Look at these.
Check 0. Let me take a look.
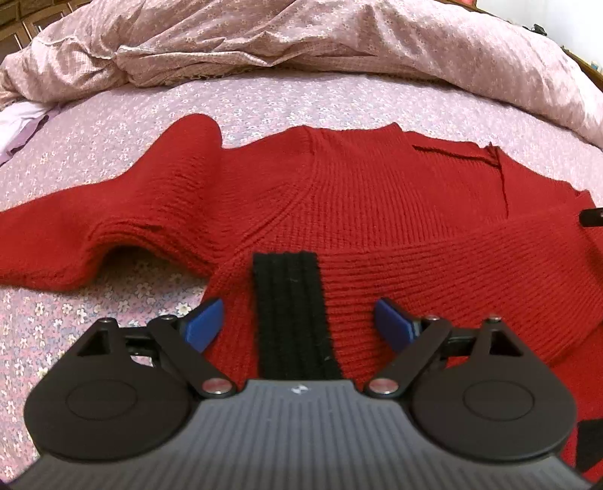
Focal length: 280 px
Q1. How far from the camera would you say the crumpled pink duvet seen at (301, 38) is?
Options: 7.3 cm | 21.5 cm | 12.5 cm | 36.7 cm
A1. 36.7 cm

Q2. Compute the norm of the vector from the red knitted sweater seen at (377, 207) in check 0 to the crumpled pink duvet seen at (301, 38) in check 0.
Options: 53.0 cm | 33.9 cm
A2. 33.9 cm

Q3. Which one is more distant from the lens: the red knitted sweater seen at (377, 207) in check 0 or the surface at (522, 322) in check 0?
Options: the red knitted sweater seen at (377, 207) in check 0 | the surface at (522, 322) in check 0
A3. the red knitted sweater seen at (377, 207) in check 0

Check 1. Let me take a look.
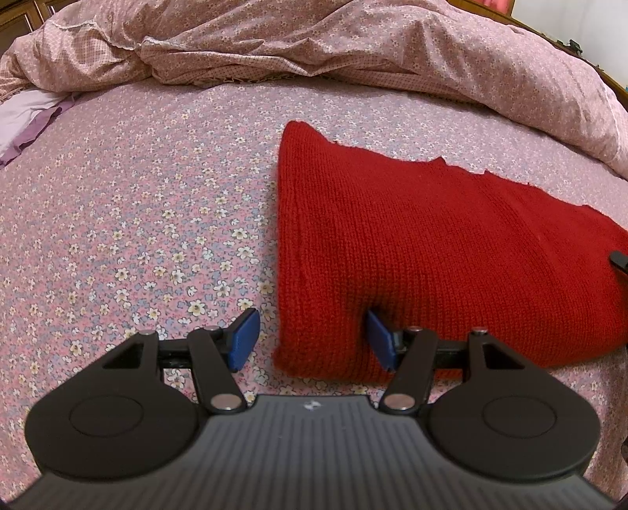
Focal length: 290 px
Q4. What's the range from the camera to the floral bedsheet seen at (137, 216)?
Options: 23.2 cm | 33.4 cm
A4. 23.2 cm

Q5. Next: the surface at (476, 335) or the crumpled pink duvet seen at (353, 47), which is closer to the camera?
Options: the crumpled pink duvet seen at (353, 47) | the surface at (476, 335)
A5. the surface at (476, 335)

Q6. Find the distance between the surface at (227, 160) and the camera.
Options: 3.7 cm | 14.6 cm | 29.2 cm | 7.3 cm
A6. 29.2 cm

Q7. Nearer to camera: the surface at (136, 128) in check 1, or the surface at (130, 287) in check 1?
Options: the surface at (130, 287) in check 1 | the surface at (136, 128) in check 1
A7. the surface at (130, 287) in check 1

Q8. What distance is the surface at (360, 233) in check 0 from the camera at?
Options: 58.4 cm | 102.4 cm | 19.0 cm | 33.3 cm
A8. 19.0 cm

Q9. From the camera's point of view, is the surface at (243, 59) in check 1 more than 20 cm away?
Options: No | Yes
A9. Yes

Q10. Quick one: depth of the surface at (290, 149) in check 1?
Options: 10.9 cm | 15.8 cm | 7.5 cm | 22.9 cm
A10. 22.9 cm

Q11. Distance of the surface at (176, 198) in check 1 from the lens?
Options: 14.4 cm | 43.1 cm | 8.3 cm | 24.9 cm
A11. 24.9 cm

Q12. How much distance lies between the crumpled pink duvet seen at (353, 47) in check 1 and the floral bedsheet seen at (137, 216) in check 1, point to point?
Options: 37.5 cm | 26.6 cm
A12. 37.5 cm

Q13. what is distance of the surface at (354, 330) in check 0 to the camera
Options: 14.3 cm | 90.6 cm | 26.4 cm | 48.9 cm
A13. 14.3 cm

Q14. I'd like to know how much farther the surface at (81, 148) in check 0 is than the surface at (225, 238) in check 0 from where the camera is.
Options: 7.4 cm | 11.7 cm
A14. 11.7 cm

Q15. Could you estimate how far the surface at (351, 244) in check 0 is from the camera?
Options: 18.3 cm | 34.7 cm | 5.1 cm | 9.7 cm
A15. 18.3 cm

